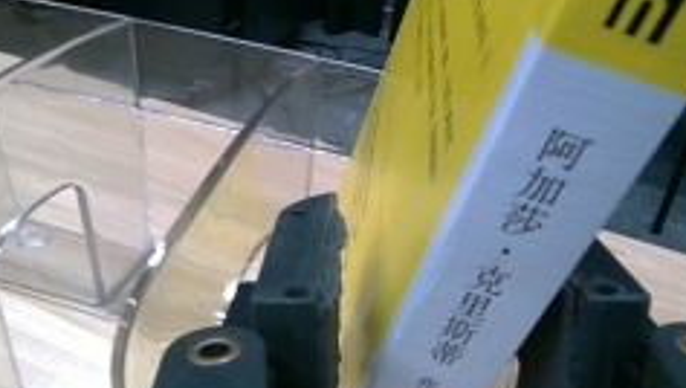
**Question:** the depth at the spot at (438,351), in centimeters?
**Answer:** Maybe 7.3 cm.

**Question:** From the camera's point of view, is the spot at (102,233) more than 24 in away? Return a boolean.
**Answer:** False

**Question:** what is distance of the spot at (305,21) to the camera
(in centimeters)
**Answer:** 199.3 cm or so.

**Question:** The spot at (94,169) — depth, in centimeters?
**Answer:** Roughly 25.2 cm from the viewpoint.

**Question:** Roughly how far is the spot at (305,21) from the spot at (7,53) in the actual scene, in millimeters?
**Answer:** My estimate is 1794 mm.

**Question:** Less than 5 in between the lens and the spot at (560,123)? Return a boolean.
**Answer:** True

